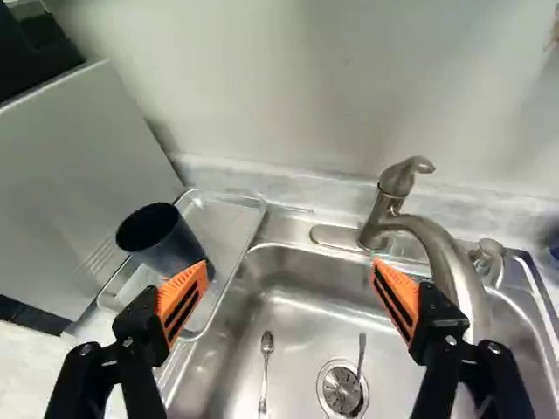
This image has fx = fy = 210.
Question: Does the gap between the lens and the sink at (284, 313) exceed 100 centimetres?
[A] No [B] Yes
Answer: [A] No

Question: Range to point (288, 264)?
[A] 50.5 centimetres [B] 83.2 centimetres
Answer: [A] 50.5 centimetres

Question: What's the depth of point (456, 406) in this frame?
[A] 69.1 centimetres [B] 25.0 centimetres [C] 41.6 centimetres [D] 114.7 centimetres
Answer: [C] 41.6 centimetres

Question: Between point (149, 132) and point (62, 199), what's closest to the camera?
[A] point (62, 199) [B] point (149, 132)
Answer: [A] point (62, 199)

